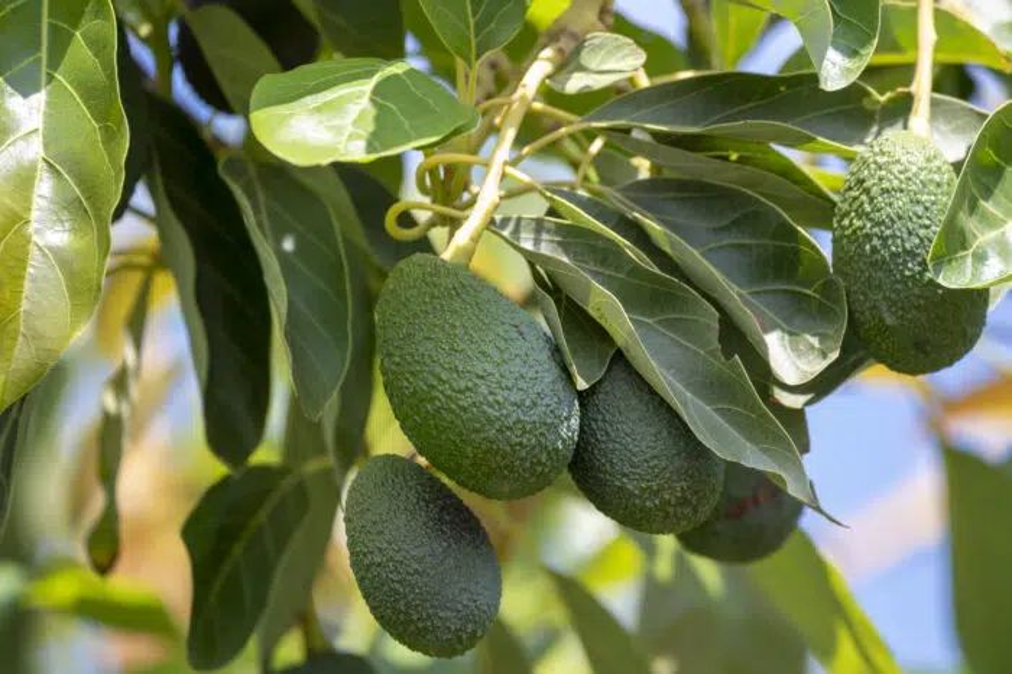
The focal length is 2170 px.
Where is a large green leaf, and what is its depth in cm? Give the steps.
Location: (784, 113)
Edge pixels: (590, 113), (980, 122)
Size in the image = √((980 − 590)² + (122 − 113)²) = 390 px
Physical size ≈ 16.3 cm
Distance = focal length × physical size ÷ size in the image = 2170 × 16.3 ÷ 390 = 90.7 cm
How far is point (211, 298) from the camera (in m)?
1.038
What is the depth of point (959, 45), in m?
1.042
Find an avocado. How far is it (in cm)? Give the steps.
Location: (474, 381)
Edge pixels: (396, 265), (547, 485)
Size in the image = √((547 − 396)² + (485 − 265)²) = 267 px
Physical size ≈ 9.8 cm
Distance = focal length × physical size ÷ size in the image = 2170 × 9.8 ÷ 267 = 79.6 cm
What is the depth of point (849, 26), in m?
0.845
